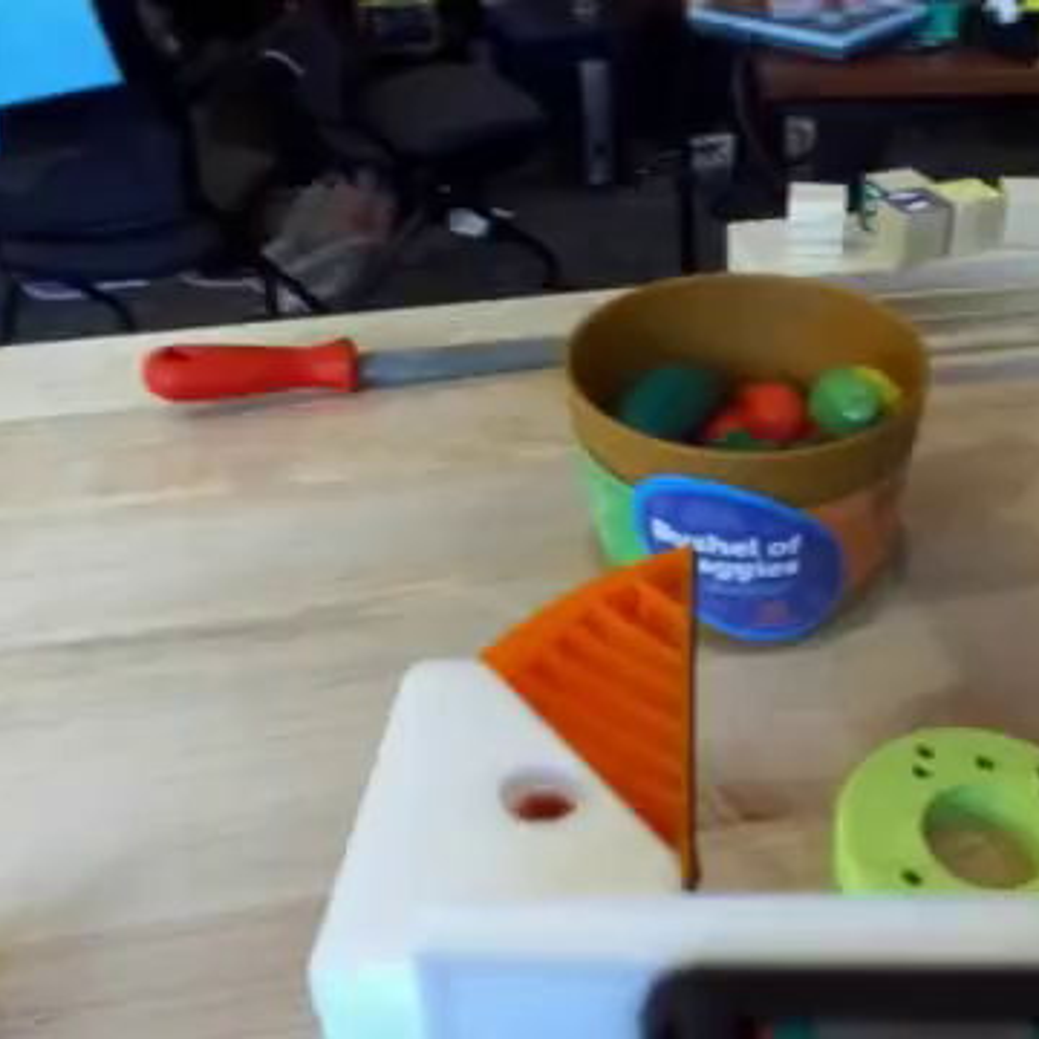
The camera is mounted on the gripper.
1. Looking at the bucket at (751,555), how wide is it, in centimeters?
11.6 cm
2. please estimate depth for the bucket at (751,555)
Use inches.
14.5 in
